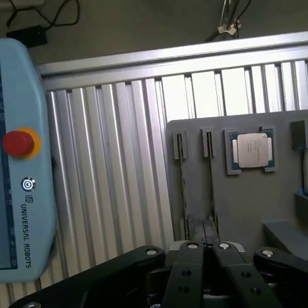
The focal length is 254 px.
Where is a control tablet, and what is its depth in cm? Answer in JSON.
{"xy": [11, 161], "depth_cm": 30.0}
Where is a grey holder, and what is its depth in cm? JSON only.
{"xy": [251, 212], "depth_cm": 33.3}
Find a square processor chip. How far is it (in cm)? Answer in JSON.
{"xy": [253, 149], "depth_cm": 31.5}
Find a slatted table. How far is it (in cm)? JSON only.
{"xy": [117, 167], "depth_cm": 34.2}
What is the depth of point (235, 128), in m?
0.33
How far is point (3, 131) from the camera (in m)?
0.30
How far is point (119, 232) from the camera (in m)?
0.34
